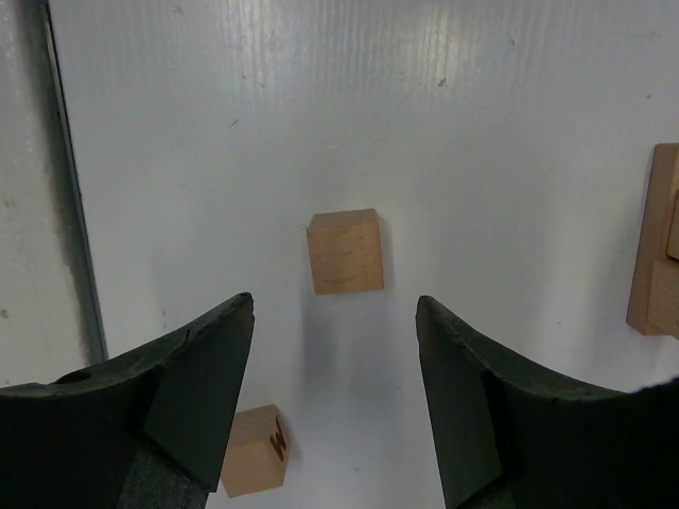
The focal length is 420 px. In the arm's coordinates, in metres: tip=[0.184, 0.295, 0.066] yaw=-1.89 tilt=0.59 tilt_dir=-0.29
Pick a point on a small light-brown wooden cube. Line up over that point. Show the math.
Small light-brown wooden cube: pixel (345, 251)
Going straight down, the gripper lands at: (337, 277)
Error right in the picture ≈ 0.003 m
Error up in the picture ≈ 0.010 m
Picture right, in the arm's axes = (cos(yaw), sin(yaw)) = (cos(-1.89), sin(-1.89)) = (-0.314, -0.949)
Picture up, in the arm's axes = (-sin(yaw), cos(yaw)) = (0.949, -0.314)
Move = error right × picture right + error up × picture up = 0.003 × (-0.314, -0.949) + 0.010 × (0.949, -0.314) = (0.009, -0.006) m
Target = tip + move = (0.184, 0.295) + (0.009, -0.006) = (0.193, 0.289) m
Distance to move = √(0.009² + (-0.006)²) = 0.011 m
Already lined up (within 0.02 m)? 0.011 < 0.02, so yes
